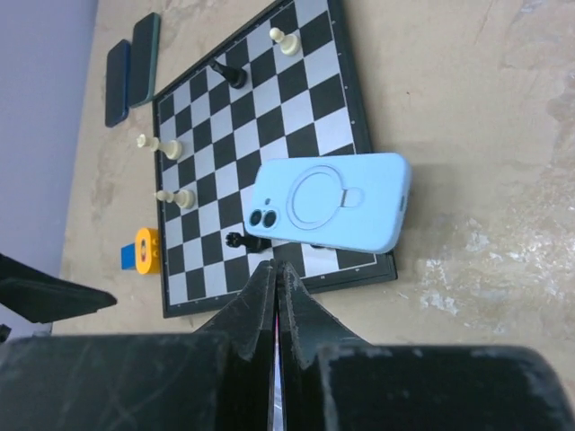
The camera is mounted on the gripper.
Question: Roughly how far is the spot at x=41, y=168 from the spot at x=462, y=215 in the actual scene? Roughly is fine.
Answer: 80 centimeters

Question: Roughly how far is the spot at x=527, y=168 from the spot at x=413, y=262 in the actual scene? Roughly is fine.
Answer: 11 centimeters

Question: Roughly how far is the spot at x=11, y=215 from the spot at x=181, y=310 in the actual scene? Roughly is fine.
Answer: 51 centimeters

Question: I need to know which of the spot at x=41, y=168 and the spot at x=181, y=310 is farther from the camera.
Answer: the spot at x=41, y=168

